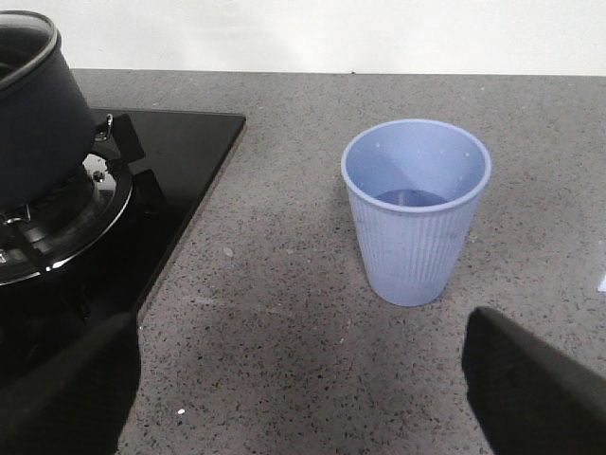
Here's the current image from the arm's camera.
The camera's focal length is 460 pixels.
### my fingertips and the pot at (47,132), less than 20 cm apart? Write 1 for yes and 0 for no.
0

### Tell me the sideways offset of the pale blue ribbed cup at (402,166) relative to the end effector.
Right 6 cm

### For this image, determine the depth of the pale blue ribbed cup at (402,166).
30 cm

